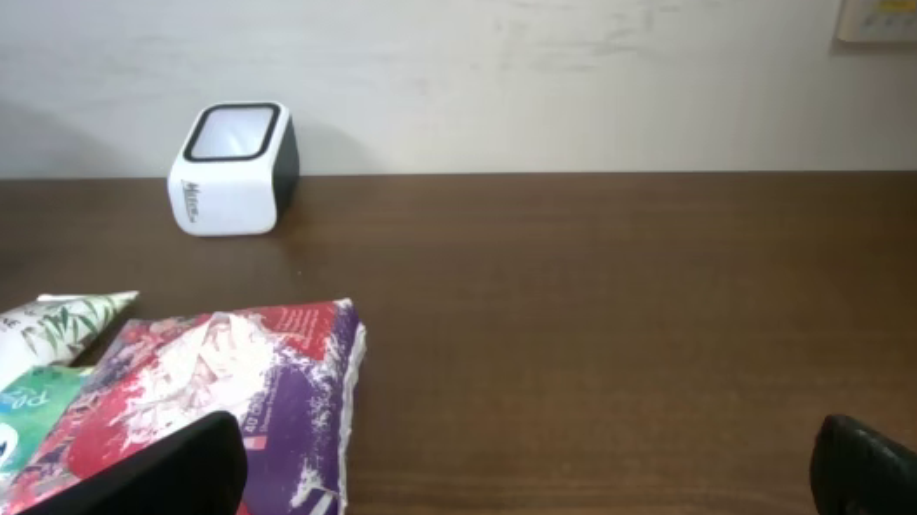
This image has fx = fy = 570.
Prompt: Which way is the packet located at (x=40, y=334) from the fingertips, left or right, and how far?
(a) right 10.7 inches
(b) left 10.7 inches
Response: (b)

Prompt: Along the gripper's pointing direction, would the packet located at (x=40, y=334) lie beyond a 10 inches advance?
(a) No
(b) Yes
Response: (a)

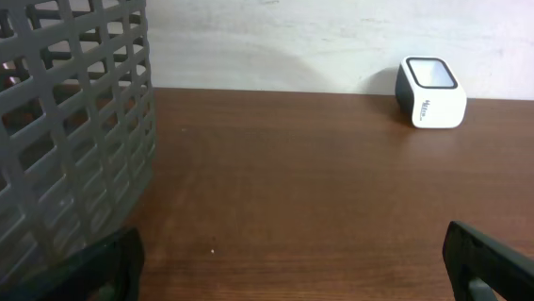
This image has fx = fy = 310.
Prompt: Which way is the grey basket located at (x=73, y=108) from the fingertips, left or right, and how far?
(a) left 5.7 inches
(b) right 5.7 inches
Response: (a)

Prompt: Along the gripper's pointing direction, would the grey basket lie beyond a 10 inches advance?
(a) Yes
(b) No
Response: (b)

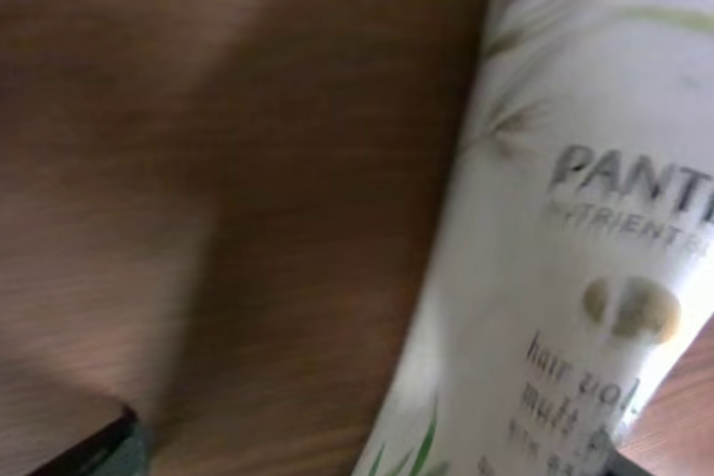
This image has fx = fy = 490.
Prompt: Which way is the white Pantene conditioner tube from the fingertips, left or right, and how far?
(a) left 1.5 inches
(b) right 1.5 inches
Response: (b)

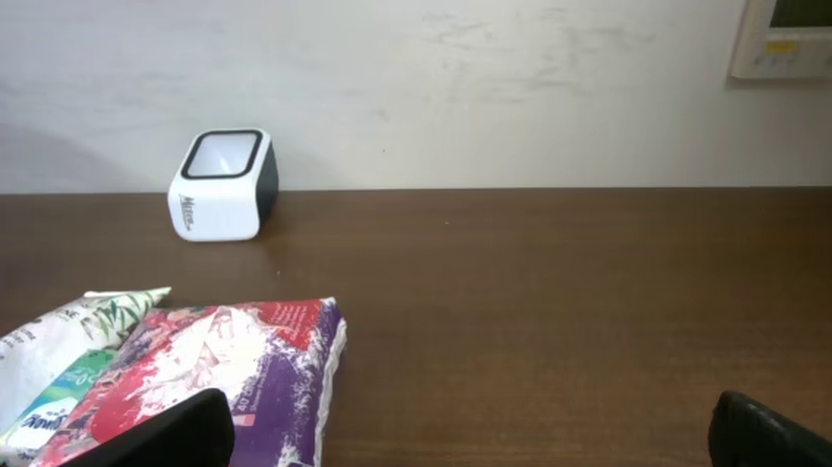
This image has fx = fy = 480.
Prompt: Which way is the packet located at (x=252, y=349) from the fingertips, left or right, and how far?
(a) right 4.8 inches
(b) left 4.8 inches
Response: (b)

